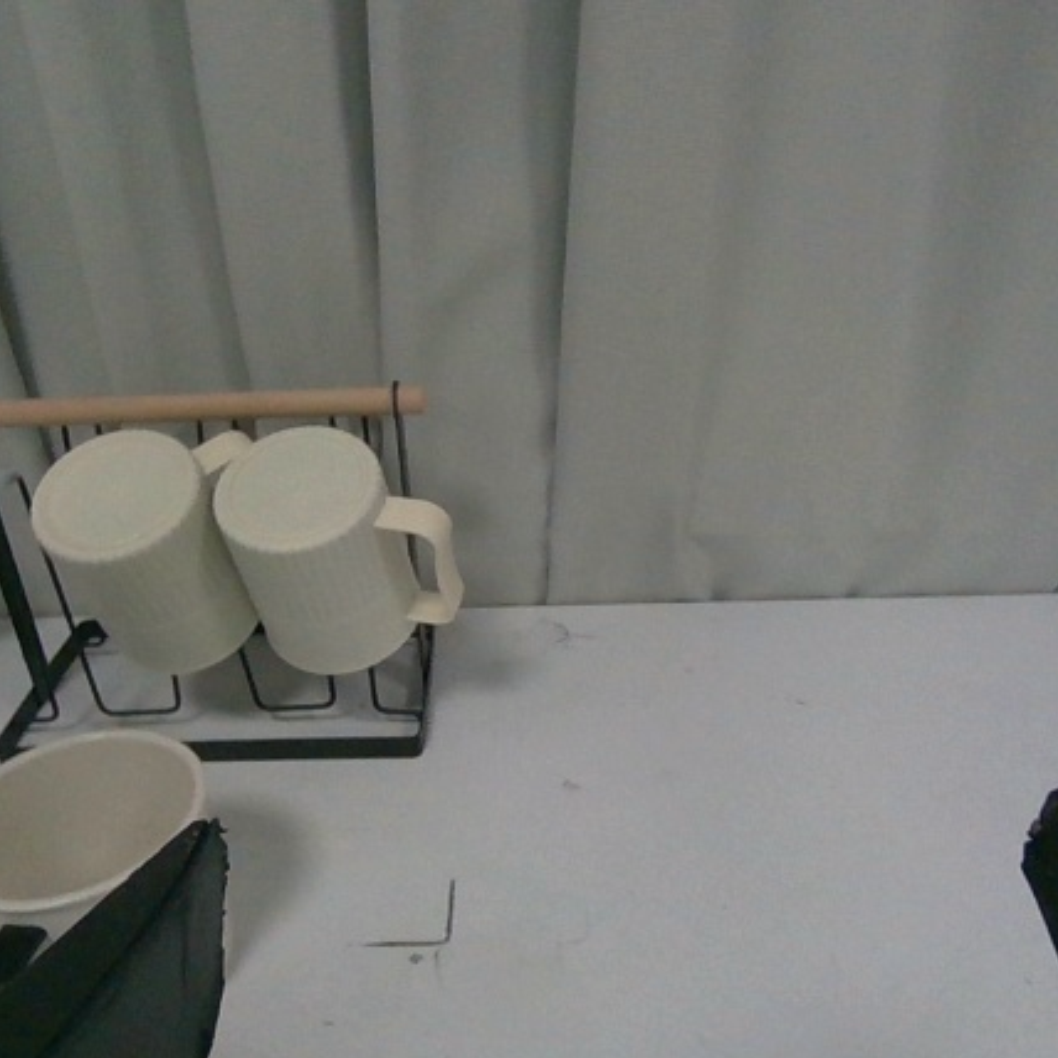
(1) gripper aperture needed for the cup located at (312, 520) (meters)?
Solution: The cup located at (312, 520): about 0.086 m.
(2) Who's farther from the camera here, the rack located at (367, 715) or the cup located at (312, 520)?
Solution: The rack is farther.
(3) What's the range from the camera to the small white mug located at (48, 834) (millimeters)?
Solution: Roughly 398 mm from the viewpoint.
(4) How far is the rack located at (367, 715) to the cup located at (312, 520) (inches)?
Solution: approx 6.0 in
